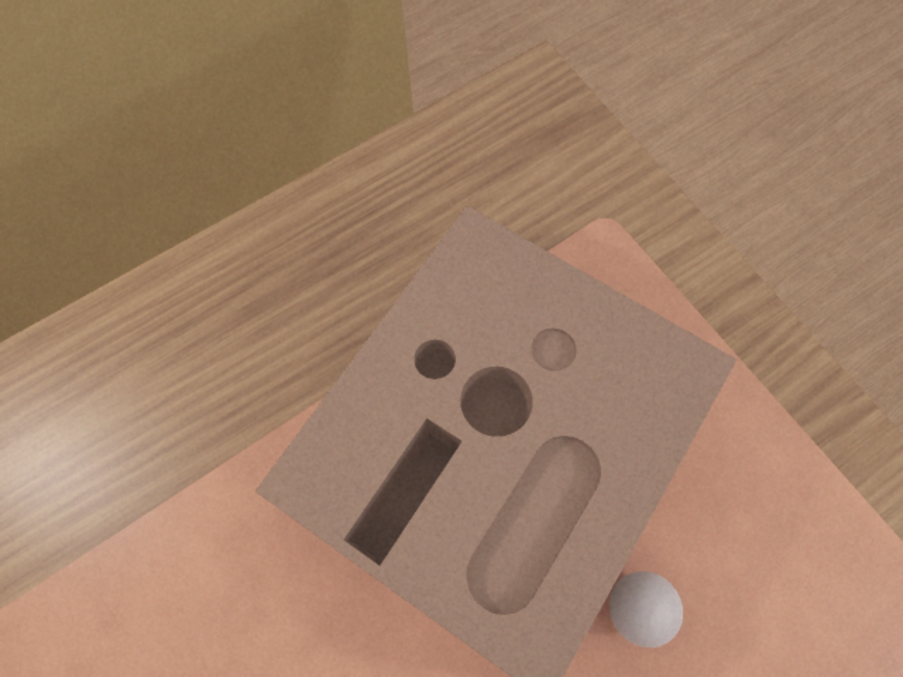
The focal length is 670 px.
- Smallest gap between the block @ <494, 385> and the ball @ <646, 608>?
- approximately 0.3 inches
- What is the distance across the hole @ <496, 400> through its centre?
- approximately 1.6 inches
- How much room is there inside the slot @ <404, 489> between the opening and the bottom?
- approximately 1.8 inches
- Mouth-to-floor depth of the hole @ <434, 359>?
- approximately 0.9 inches
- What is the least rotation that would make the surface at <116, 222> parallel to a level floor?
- approximately 90°
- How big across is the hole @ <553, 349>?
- approximately 1.0 inches
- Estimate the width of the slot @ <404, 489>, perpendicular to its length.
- approximately 0.9 inches
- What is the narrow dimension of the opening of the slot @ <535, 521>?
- approximately 1.5 inches
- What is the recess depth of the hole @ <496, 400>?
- approximately 1.1 inches
